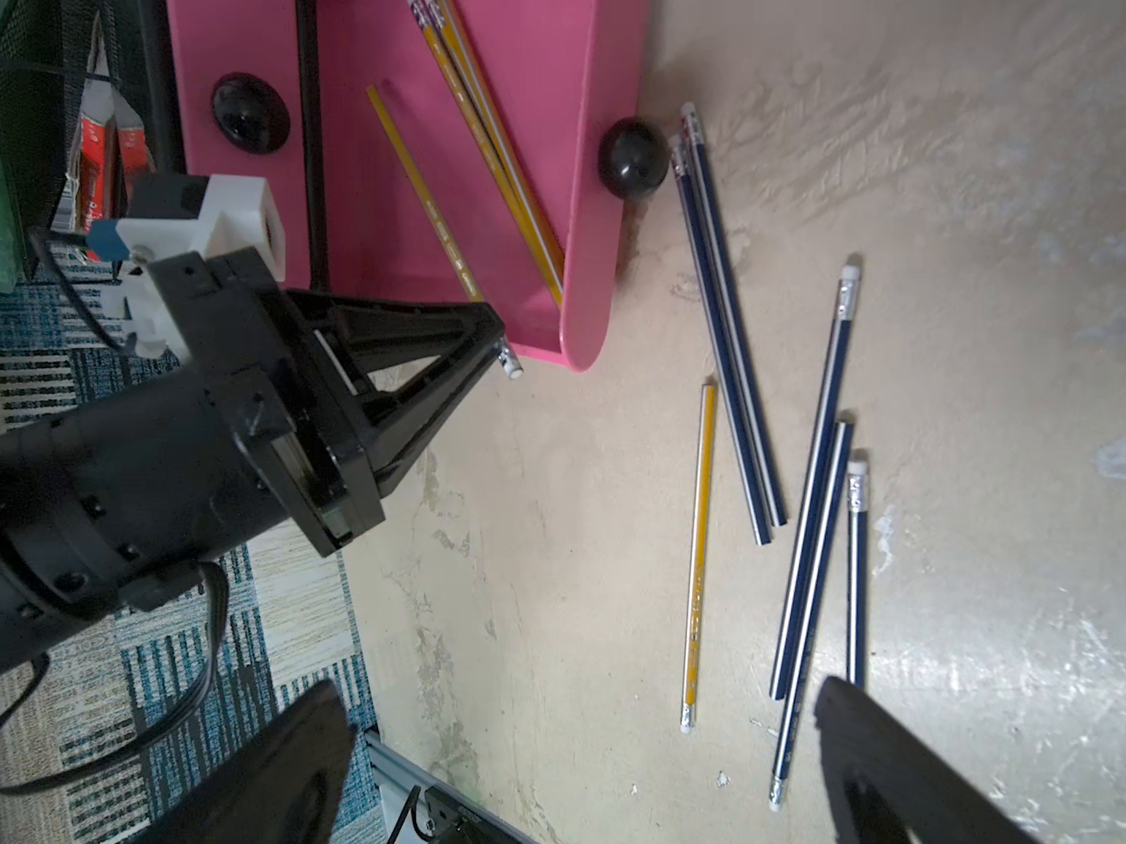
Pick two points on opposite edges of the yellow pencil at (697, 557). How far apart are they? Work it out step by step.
Physical size ≈ 19.3 cm
Opposite edges: (686, 732), (710, 382)
Size in pixels = sqrt((710 - 686)^2 + (732 - 382)^2) = 351 px
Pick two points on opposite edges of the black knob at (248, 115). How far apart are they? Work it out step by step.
Physical size ≈ 3.0 cm
Opposite edges: (226, 137), (274, 90)
Size in pixels = sqrt((274 - 226)^2 + (137 - 90)^2) = 67 px
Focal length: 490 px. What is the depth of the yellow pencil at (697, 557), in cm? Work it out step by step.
Depth = focal length * physical size / size in pixels = 490 * 19.3 / 351 = 26.9 cm
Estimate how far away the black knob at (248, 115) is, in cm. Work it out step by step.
Depth = focal length * physical size / size in pixels = 490 * 3.0 / 67 = 21.9 cm
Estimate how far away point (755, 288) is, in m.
0.229
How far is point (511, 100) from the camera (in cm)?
26.2
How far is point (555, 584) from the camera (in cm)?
36.7
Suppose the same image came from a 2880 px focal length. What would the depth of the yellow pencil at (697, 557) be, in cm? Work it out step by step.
Depth = focal length * physical size / size in pixels = 2880 * 19.3 / 351 = 158.4 cm
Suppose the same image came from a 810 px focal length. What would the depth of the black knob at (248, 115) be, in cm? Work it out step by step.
Depth = focal length * physical size / size in pixels = 810 * 3.0 / 67 = 36.3 cm
